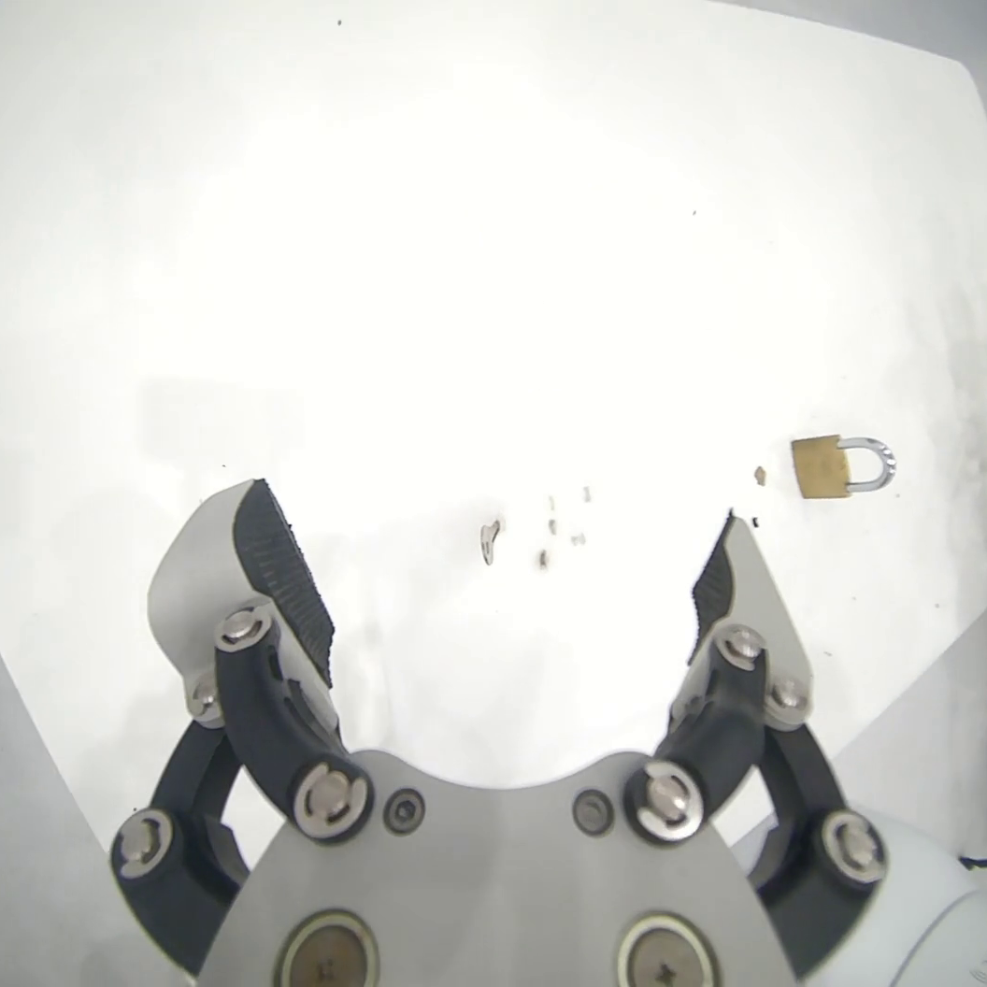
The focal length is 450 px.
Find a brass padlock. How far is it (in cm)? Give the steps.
Pixel: (823, 471)
Endpoints: (842, 439), (848, 496)
Apparent span = sqrt((848 - 842)**2 + (496 - 439)**2) = 57 px
True span ~ 4.0 cm
Depth = focal length * true span / apparent span = 450 * 4.0 / 57 = 31.6 cm
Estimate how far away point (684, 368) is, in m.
0.291
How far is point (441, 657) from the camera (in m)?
0.229
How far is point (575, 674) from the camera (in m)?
0.258
